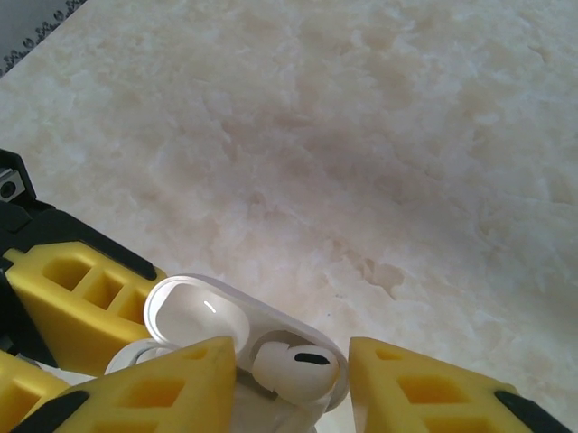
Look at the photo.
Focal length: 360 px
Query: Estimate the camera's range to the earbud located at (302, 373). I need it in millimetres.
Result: 89 millimetres
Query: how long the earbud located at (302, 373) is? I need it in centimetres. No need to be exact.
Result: 2 centimetres
